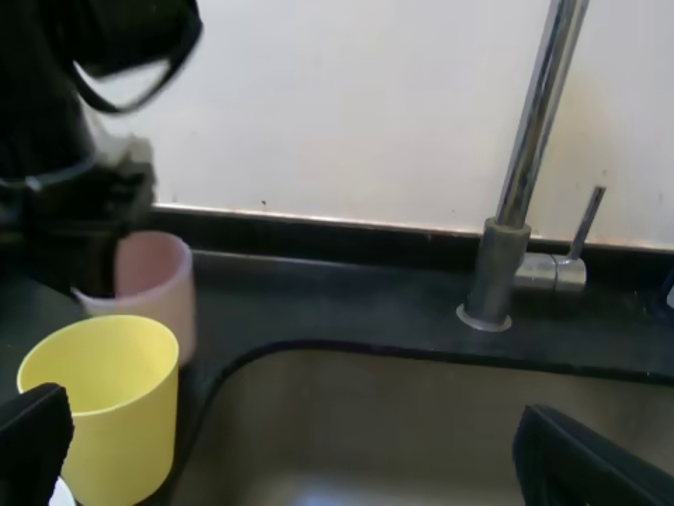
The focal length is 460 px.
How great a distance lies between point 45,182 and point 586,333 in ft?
1.381

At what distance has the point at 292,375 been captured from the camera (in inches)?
13.46

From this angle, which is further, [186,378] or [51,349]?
[186,378]

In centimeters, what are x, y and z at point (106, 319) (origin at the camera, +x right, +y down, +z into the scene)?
(-12.8, 3.7, 24.3)

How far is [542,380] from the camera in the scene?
0.374 meters

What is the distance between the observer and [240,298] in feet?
1.362

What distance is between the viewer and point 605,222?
0.496 metres

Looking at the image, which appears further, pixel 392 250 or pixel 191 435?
pixel 392 250

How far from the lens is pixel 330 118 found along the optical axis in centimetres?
46.4

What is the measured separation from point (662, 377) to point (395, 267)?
233 millimetres

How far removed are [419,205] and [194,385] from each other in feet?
0.977

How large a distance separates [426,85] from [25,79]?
35.1 cm

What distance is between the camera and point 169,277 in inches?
12.84

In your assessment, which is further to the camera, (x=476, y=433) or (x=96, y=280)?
(x=476, y=433)

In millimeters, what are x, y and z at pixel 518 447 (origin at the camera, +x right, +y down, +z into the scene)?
(39, 42, 101)

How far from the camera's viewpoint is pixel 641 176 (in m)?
0.478

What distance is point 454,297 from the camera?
1.462 ft
